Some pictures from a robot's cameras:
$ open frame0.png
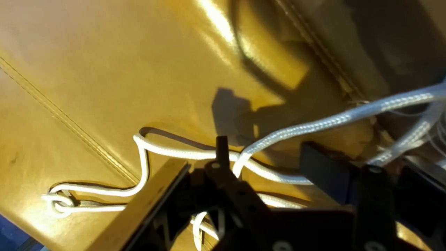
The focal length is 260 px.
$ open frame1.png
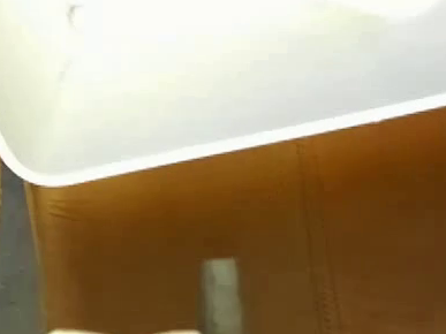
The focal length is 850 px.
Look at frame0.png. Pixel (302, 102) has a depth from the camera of 16.2 centimetres.
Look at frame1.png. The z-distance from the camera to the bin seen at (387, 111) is 43.5 centimetres.
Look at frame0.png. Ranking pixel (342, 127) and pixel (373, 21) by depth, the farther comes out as pixel (342, 127).
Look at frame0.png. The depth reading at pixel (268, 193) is 20.6 centimetres.
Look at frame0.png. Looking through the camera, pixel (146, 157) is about 23.4 centimetres away.
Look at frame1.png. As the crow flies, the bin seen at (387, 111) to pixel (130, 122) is 14.6 centimetres.
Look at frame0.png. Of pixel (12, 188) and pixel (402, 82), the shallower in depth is pixel (402, 82).
